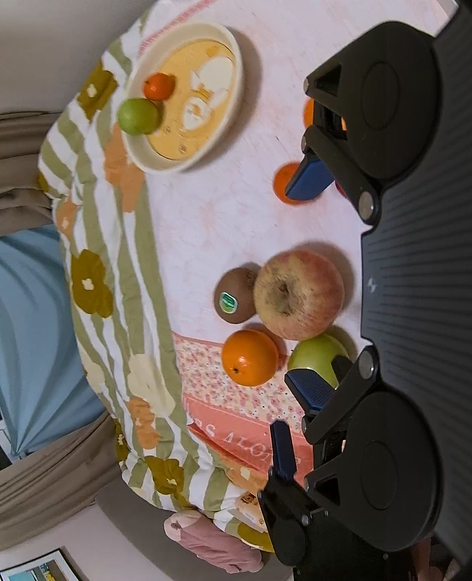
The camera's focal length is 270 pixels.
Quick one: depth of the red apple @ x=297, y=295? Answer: Roughly 7.3 in.
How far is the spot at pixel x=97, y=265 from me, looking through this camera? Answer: Roughly 32.4 in.
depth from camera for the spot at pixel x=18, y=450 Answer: Roughly 38.3 in.
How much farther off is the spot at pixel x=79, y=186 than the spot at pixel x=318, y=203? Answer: Roughly 22.5 in.
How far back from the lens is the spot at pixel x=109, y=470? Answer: Roughly 48.8 in.
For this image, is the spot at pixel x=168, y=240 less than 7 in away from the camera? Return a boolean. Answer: False
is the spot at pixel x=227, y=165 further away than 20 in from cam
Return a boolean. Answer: False
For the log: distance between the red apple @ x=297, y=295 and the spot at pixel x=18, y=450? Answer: Roughly 67.0 in.
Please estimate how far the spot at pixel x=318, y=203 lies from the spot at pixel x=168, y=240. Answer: Roughly 8.0 in.
